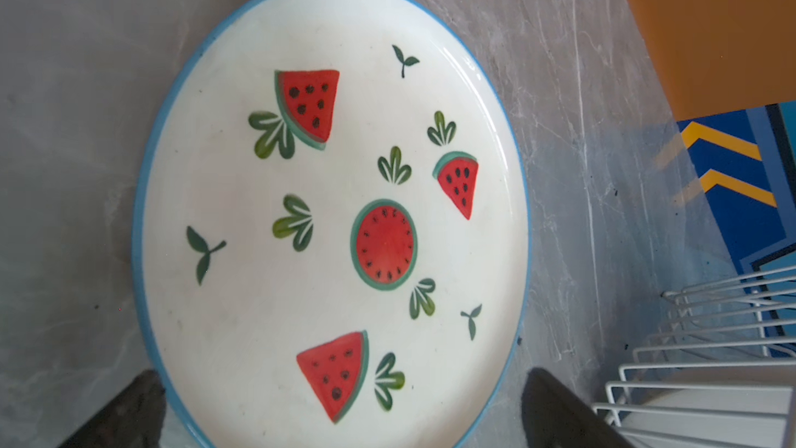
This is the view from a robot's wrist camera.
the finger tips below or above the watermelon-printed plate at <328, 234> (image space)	below
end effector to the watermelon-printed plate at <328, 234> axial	7 centimetres
